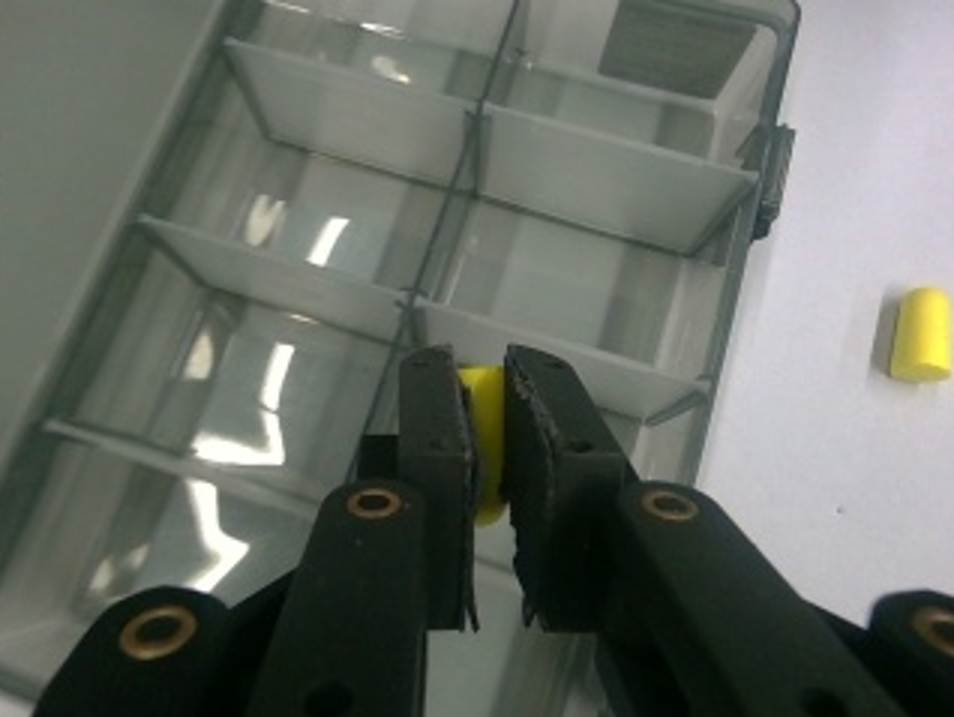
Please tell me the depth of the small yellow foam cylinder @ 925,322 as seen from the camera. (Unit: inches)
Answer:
6 in
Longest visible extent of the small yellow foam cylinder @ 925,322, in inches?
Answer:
1 in
